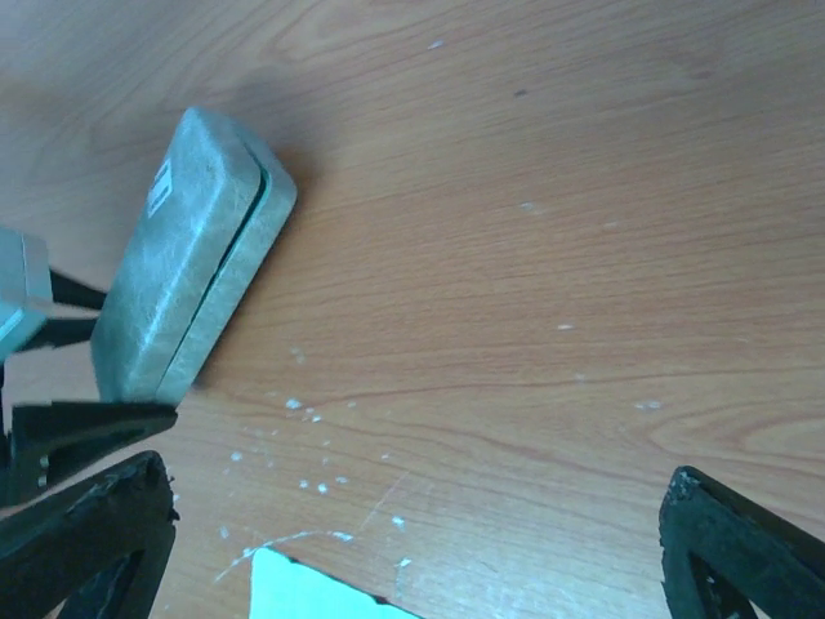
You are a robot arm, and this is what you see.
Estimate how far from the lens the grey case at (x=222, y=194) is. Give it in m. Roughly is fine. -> Approx. 0.22 m.
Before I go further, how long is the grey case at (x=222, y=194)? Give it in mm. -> Approx. 149 mm.
